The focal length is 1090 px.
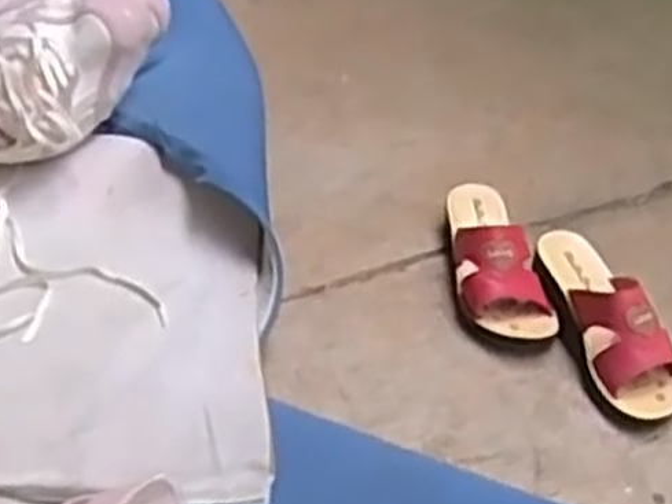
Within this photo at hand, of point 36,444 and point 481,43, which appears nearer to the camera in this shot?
point 36,444

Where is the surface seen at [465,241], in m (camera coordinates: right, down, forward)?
(0.127, -0.011, 1.067)

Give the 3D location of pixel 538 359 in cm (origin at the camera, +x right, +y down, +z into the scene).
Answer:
(19.1, 10.1, 101.9)

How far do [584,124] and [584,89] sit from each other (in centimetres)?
7.7

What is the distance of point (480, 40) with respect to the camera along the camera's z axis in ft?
4.726

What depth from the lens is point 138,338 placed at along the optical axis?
1.000 metres

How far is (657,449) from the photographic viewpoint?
0.955 metres

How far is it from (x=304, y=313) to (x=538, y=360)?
9.04 inches

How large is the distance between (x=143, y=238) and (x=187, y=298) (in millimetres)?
92

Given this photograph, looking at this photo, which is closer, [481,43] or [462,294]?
[462,294]

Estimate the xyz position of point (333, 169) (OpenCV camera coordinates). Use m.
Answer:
(-0.003, -0.093, 1.225)

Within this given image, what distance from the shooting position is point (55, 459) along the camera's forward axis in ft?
2.975

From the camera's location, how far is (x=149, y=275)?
1.047m

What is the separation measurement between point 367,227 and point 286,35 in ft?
1.303

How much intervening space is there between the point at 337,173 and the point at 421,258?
0.161 metres

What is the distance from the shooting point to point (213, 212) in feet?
3.584

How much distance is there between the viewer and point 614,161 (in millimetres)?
1259

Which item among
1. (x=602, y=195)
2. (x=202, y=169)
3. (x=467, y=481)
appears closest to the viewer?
(x=467, y=481)

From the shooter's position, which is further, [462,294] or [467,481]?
[462,294]

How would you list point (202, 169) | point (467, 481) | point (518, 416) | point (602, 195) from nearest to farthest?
point (467, 481)
point (518, 416)
point (202, 169)
point (602, 195)

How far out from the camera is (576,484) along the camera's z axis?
92.9 centimetres

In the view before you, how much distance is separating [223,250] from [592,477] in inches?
16.06

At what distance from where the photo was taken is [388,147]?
4.096 feet
